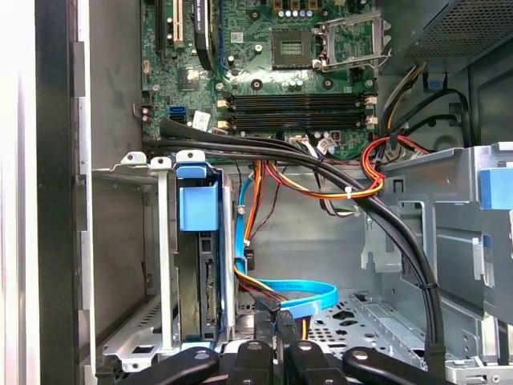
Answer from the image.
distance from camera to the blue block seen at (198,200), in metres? 0.190 metres
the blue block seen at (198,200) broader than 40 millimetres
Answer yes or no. no
